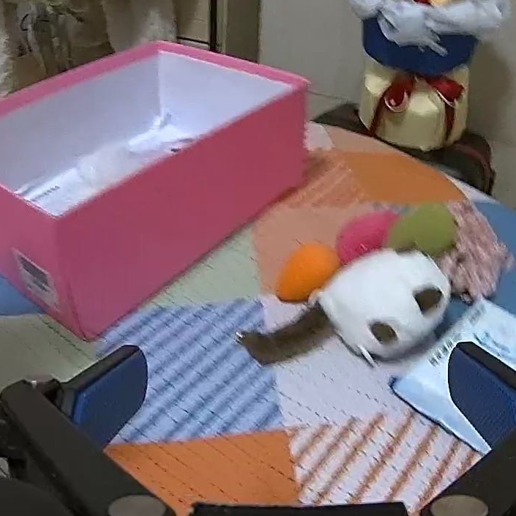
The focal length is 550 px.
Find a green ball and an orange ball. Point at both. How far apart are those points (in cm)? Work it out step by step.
Green ball: pixel (425, 229), depth: about 38.6 cm
Orange ball: pixel (308, 269), depth: about 40.1 cm
Offset in the image plane: about 8.9 cm
Depth offset = 40.1 - 38.6 = 1.5 cm
Straight-line distance = sqrt(offset in the image plane^2 + depth offset^2) = sqrt(8.9^2 + 1.5^2) = 9.0 cm
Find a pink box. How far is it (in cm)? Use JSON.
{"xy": [173, 240], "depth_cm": 40.3}
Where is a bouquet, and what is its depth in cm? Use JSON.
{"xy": [425, 20], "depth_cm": 74.8}
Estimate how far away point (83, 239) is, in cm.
32.2
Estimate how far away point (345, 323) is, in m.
0.356
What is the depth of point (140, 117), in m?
0.597
